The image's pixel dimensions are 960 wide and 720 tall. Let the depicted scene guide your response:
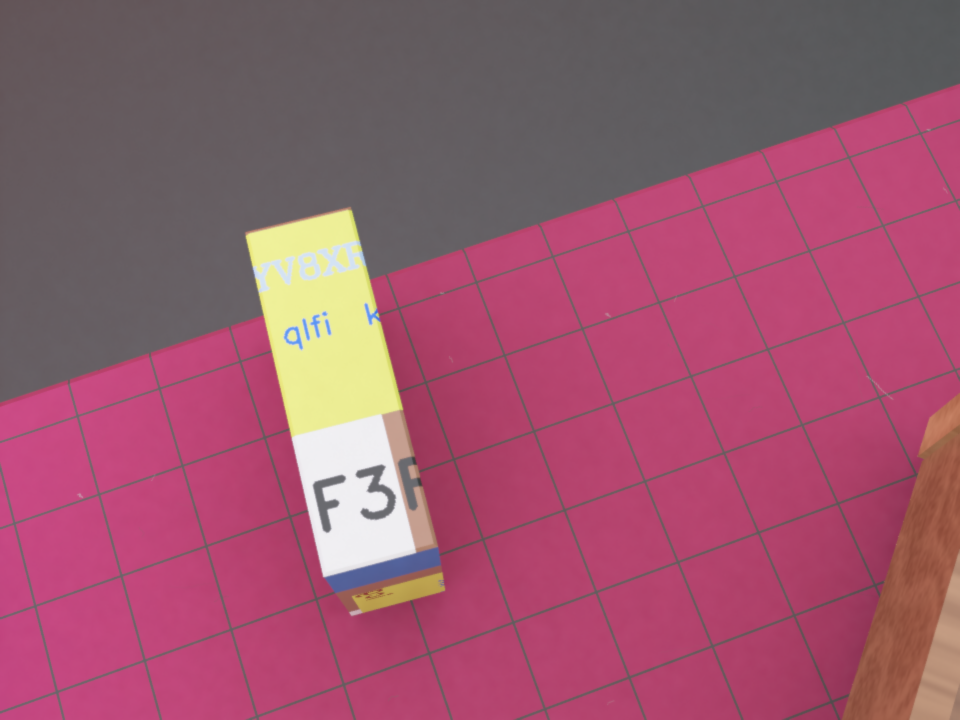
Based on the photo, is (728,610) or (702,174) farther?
(702,174)

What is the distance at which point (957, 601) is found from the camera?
29.1 cm

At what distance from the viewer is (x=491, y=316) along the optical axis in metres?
0.388

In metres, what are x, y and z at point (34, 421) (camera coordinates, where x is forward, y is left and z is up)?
(0.377, 0.129, -0.018)

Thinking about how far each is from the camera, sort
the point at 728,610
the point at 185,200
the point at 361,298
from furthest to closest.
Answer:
the point at 185,200
the point at 728,610
the point at 361,298

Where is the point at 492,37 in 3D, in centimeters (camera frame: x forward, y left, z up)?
(149.3, -1.4, 36.9)

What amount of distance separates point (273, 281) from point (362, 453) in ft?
0.159

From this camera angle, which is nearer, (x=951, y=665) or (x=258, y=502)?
(x=951, y=665)

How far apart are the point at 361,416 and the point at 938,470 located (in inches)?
5.98

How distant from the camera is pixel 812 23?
4.918 feet

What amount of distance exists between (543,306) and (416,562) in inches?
4.26

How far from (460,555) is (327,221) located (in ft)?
0.342

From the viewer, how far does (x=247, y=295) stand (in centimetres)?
139.3

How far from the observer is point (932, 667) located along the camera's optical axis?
286 millimetres

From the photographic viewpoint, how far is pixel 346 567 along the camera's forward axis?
0.294 metres

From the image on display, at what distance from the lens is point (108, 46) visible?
1488mm

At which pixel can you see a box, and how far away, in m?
(345, 413), 0.305 m

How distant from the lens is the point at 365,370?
0.309 meters
